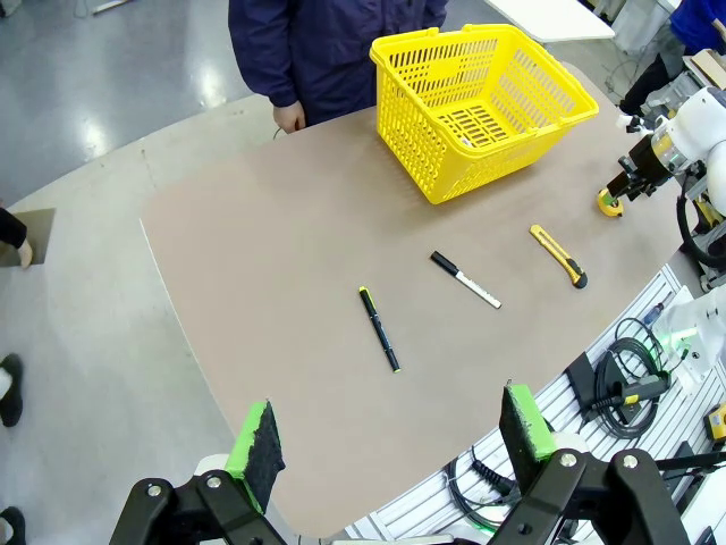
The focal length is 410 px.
Point (x=165, y=412) is at a depth of 4 ft.
For point (x=582, y=227) versus point (x=331, y=438), the deeper object is point (x=582, y=227).
Comparing how far point (x=146, y=53) and point (x=398, y=261) are from the camera, the farther is point (x=146, y=53).
Seen from the camera, point (x=38, y=125) lies at a depth of 5 ft.
